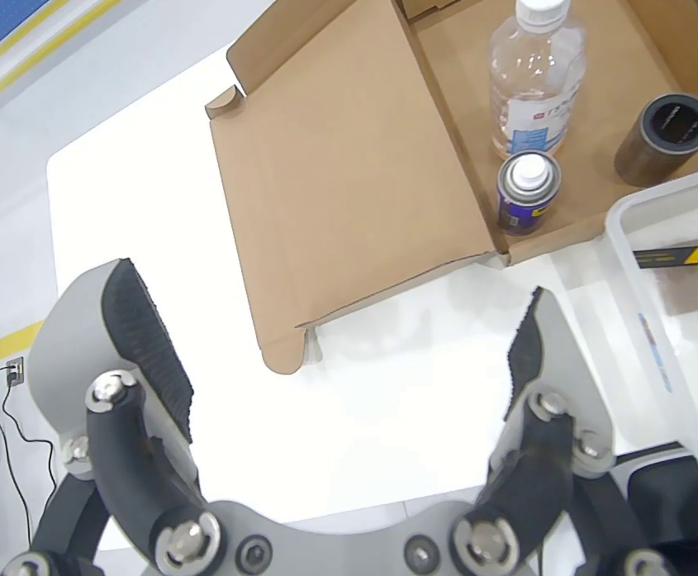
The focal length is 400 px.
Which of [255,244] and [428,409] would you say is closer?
[428,409]

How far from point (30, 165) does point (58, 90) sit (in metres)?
0.414

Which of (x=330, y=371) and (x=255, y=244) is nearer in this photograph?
(x=330, y=371)

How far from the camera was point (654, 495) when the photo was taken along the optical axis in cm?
31.9

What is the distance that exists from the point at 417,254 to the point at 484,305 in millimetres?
87

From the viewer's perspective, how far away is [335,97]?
41.0 centimetres

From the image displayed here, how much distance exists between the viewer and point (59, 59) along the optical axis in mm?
1980

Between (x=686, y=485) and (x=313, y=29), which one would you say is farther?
(x=313, y=29)

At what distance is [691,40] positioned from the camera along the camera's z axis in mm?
303

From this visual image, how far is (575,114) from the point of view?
0.367 meters

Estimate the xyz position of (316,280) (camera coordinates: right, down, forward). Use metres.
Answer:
(-0.034, -0.008, 0.414)

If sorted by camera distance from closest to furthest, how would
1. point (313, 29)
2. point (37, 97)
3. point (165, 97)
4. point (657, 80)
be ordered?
point (657, 80)
point (313, 29)
point (165, 97)
point (37, 97)

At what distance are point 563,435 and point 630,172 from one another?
34.2cm

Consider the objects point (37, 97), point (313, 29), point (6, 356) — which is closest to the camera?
point (313, 29)

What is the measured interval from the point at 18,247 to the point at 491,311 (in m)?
2.264

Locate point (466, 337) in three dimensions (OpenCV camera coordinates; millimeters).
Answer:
(113, 48, 380)

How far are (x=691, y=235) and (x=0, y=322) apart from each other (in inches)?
96.80

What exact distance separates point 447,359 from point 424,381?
3.2 cm

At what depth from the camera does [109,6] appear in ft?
6.266

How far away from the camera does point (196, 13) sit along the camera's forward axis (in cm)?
168.2

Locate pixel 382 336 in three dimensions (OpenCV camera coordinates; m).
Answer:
(0.034, 0.050, 0.408)

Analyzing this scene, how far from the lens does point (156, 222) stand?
0.528 meters

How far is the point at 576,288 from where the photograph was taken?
35.3 cm
